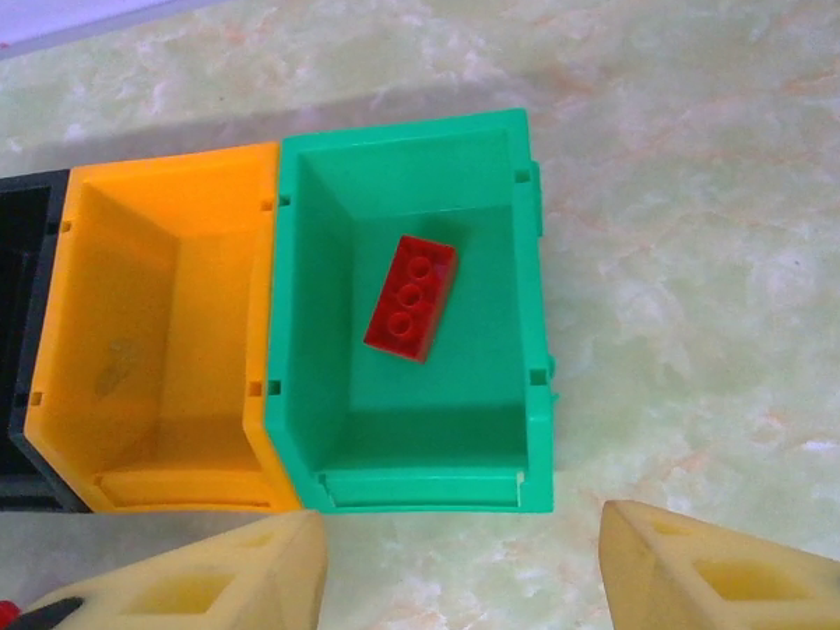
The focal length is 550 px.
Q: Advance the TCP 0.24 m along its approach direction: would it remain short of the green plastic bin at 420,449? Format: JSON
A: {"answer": false}
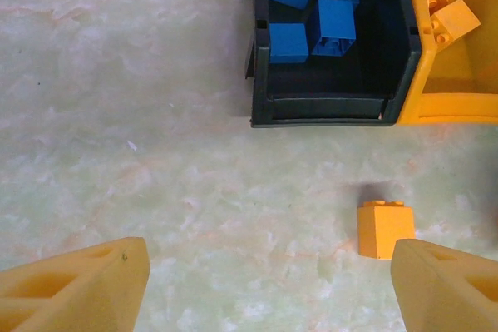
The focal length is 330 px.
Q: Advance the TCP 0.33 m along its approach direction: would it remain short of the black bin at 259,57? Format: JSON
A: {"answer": false}
